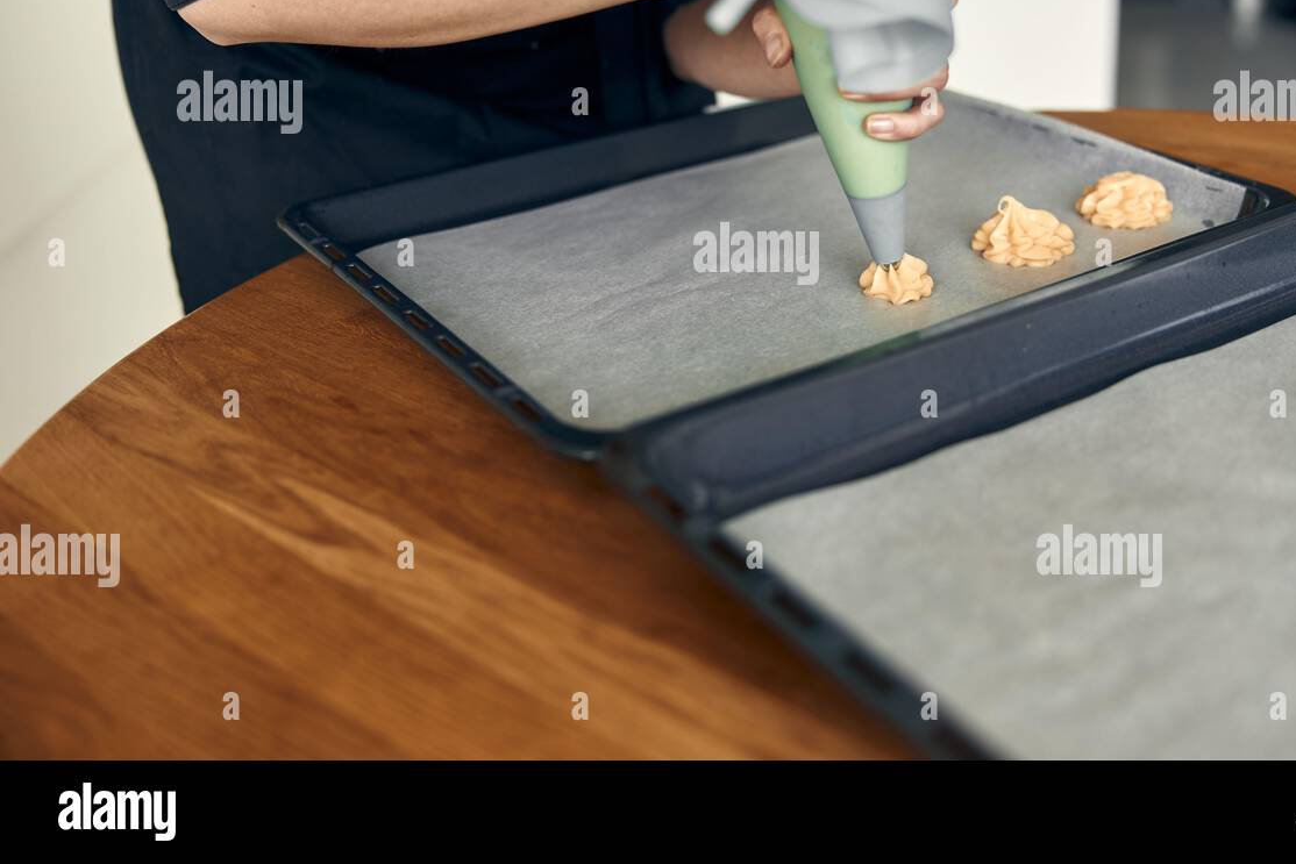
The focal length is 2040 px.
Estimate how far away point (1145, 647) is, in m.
0.684
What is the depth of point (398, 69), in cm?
109.7
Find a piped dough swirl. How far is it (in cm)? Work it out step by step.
Pixel: (1023, 236)
Endpoints: (973, 235), (1075, 241)
Span in pixels = √((1075 - 973)² + (241 - 235)²) = 102 px
Actual span ≈ 4.8 cm
Distance = focal length · actual span / span in pixels = 2040 · 4.8 / 102 = 96.0 cm
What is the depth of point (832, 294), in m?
0.922
